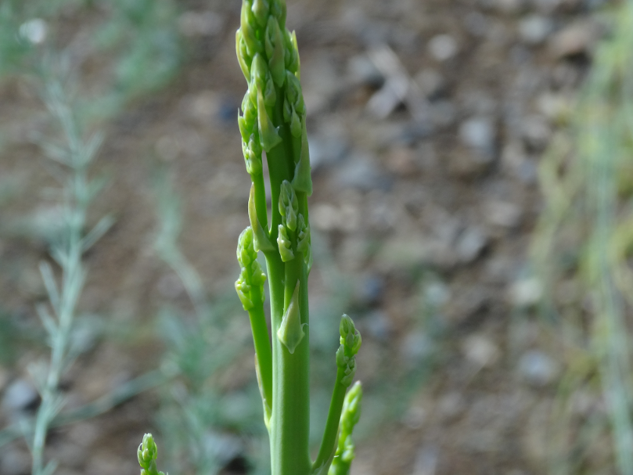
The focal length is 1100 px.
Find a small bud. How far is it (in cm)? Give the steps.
Pixel: (292, 323)
Endpoints: (289, 351), (296, 281)
Size in pixels = sqrt((296 - 289)^2 + (351 - 281)^2) = 70 px
Real size: about 1.8 cm
Depth = focal length * real size / size in pixels = 1100 * 1.8 / 70 = 28.3 cm
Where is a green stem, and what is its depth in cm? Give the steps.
Pixel: (262, 354)
Endpoints: (257, 305), (270, 417)
Size in pixels = sqrt((270 - 257)^2 + (417 - 305)^2) = 113 px
Real size: about 3.1 cm
Depth = focal length * real size / size in pixels = 1100 * 3.1 / 113 = 30.2 cm
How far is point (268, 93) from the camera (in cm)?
26.5
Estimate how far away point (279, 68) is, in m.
0.265
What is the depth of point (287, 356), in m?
0.291
